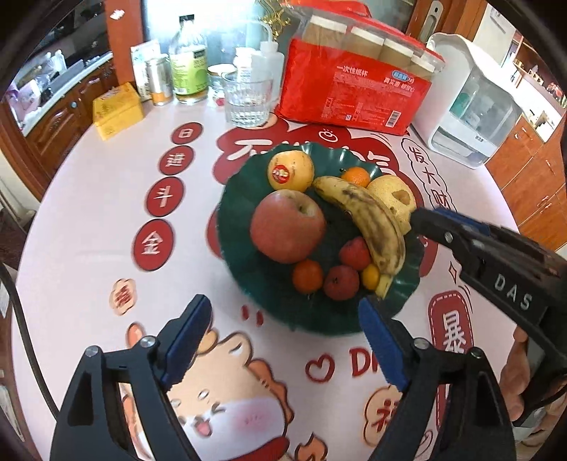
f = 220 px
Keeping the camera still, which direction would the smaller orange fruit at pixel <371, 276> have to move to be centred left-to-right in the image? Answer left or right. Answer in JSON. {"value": "left"}
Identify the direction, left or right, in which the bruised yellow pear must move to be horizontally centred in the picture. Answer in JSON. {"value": "left"}
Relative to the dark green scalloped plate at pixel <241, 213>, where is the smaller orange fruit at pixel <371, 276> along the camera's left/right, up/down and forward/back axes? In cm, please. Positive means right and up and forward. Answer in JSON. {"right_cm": 12.9, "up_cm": -6.3, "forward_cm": -2.5}
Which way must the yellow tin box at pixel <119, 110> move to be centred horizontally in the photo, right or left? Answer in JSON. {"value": "right"}
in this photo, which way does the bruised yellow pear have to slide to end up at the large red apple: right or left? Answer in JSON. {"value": "left"}
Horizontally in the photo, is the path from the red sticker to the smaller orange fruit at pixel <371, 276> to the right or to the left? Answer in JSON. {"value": "right"}
